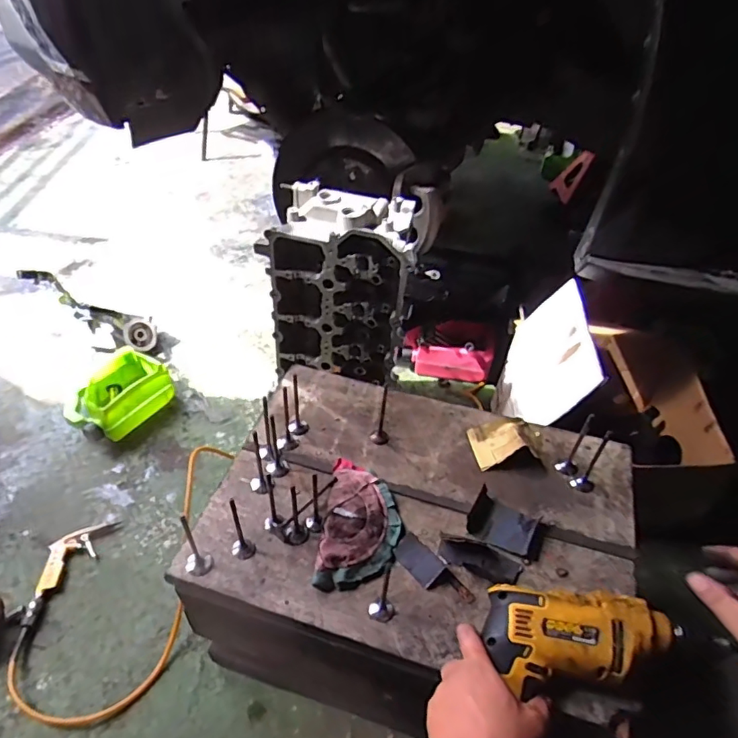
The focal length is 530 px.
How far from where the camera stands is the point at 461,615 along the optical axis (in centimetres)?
57.4

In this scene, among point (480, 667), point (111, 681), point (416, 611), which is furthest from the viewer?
point (111, 681)

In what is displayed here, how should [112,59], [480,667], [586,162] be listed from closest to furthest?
1. [480,667]
2. [112,59]
3. [586,162]

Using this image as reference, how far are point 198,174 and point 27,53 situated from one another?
41.06 inches

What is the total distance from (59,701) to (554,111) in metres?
1.45

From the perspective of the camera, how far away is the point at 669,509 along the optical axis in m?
1.07

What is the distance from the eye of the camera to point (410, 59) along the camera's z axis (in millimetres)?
1182

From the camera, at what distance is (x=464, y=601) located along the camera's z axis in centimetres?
58.7

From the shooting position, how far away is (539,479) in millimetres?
726

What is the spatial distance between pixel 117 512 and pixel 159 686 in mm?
337

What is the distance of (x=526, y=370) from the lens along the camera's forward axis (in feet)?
3.40

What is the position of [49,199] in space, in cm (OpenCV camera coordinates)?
(-108.6, -56.7, 180.4)

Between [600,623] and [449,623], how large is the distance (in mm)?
154

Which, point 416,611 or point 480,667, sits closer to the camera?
point 480,667

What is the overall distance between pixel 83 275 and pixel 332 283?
0.97 meters

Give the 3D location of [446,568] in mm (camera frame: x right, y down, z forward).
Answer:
(92, 239, 613)

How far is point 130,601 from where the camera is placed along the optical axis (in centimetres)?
85.1

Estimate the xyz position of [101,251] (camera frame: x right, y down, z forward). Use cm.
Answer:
(-81.5, -35.2, 161.1)

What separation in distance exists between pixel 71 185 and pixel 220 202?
0.53m

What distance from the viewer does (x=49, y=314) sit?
1.39 m

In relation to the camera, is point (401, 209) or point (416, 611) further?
point (401, 209)

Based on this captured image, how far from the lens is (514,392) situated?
1030mm

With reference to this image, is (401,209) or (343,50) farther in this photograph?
(343,50)
